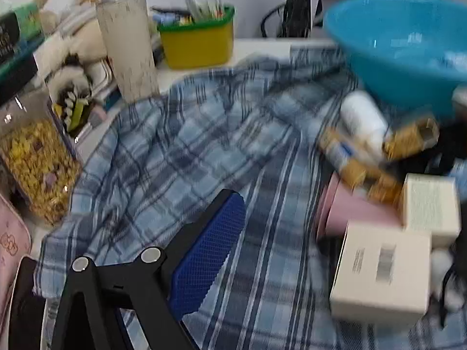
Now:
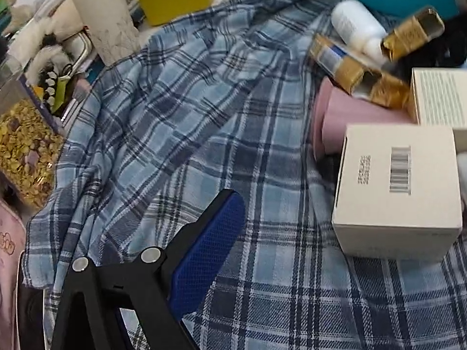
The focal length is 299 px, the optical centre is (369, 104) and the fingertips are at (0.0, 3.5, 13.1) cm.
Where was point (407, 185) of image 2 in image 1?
[389, 276]
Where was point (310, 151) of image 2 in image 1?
[313, 232]
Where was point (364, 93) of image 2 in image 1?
[363, 189]
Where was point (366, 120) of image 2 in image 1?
[363, 218]
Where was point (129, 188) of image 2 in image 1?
[146, 232]
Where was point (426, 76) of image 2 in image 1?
[416, 184]
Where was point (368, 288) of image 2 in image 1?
[349, 344]
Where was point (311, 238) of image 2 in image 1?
[306, 301]
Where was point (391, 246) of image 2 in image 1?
[371, 316]
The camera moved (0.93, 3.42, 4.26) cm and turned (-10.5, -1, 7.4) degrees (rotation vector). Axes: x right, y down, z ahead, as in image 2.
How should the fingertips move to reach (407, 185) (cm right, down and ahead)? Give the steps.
Match in image 1: (389, 276)
Lens distortion: too large to triangulate
Estimated depth ≈ 13.4 cm
Right of the camera ≈ 1.7 cm
Down from the camera ≈ 3.8 cm
From the fingertips = (right, down, depth) − fingertips = (1.7, 3.8, 13.4) − (0.0, 3.5, 13.1) = (1.7, 0.3, 0.3) cm
Between the fingers? yes
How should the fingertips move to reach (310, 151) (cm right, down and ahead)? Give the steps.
Match in image 1: (313, 232)
Lens distortion: too large to triangulate
Estimated depth ≈ 20.0 cm
Right of the camera ≈ -4.1 cm
Down from the camera ≈ 3.2 cm
From the fingertips = (right, down, depth) − fingertips = (-4.1, 3.2, 20.0) − (0.0, 3.5, 13.1) = (-4.1, -0.3, 6.9) cm
Between the fingers? no
